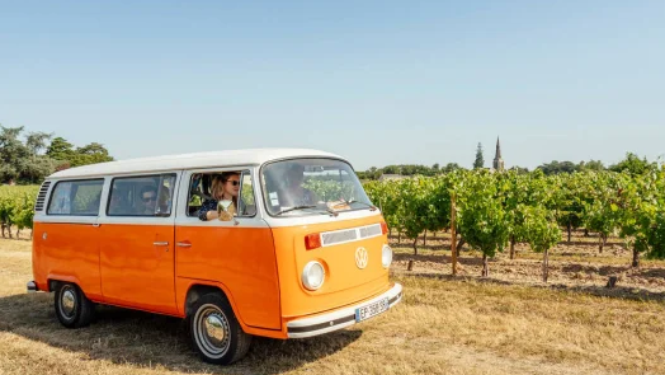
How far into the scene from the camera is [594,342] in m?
6.36

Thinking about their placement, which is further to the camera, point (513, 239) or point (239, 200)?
point (513, 239)

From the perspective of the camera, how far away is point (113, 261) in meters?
6.93

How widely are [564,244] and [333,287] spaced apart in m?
20.2

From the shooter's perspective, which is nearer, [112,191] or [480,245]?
[112,191]

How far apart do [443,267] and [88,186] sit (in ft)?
32.7

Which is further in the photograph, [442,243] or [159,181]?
[442,243]

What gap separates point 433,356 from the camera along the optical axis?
600cm

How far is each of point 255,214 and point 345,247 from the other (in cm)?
112

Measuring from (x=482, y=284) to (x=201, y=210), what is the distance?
697cm

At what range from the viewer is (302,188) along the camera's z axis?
579 cm

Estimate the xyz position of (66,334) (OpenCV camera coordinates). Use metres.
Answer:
(-3.98, 2.20, 7.52)

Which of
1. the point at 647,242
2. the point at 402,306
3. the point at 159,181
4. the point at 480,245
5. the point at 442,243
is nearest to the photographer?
the point at 159,181

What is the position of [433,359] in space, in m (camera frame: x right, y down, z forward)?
(1.21, 2.05, 5.90)

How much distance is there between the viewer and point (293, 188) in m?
5.68

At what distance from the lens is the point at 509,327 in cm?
707

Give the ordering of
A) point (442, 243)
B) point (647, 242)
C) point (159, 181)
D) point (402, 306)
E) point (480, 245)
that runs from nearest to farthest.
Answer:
point (159, 181) < point (402, 306) < point (647, 242) < point (480, 245) < point (442, 243)

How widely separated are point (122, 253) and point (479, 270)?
35.3 feet

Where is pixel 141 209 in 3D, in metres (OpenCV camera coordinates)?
(-2.55, 0.29, 6.64)

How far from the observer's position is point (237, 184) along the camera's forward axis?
19.0 ft

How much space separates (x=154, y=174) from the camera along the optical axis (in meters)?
6.57

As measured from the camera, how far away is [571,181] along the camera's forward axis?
2570 centimetres

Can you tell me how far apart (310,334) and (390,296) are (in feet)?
4.75
